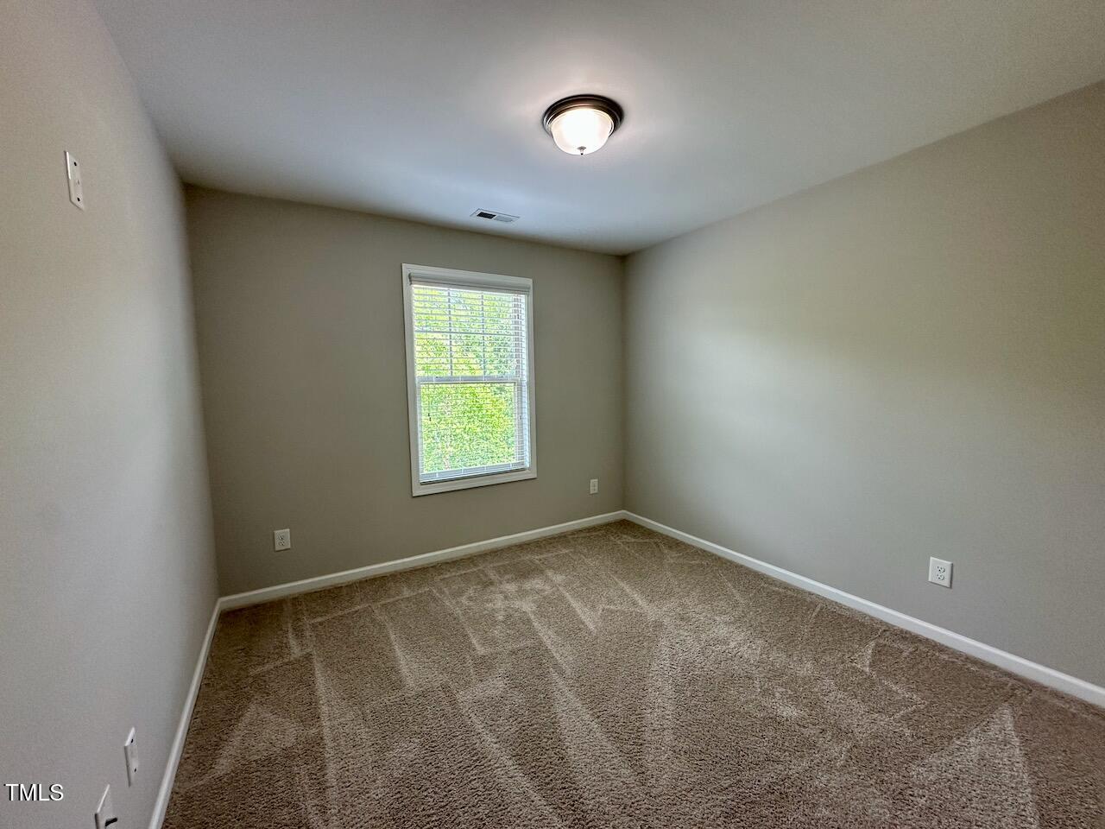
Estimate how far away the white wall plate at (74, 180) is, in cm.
105.8
